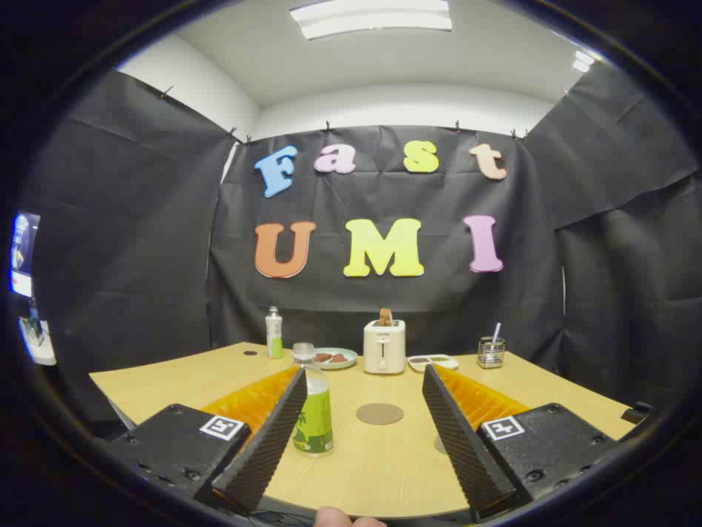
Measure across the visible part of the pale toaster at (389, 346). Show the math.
Physical span ≈ 12.2 cm
Endpoints: (363, 346), (405, 346)
Span in the image = 405 - 363 = 42 px
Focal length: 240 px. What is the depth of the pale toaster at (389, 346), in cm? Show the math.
Depth = focal length × physical span / span in the image = 240 × 12.2 / 42 = 69.7 cm
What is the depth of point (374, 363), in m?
0.654
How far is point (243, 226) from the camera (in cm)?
113.1
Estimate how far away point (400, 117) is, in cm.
128.1
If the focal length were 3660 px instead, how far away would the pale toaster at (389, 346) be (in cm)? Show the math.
Depth = focal length × physical span / span in the image = 3660 × 12.2 / 42 = 1063.1 cm
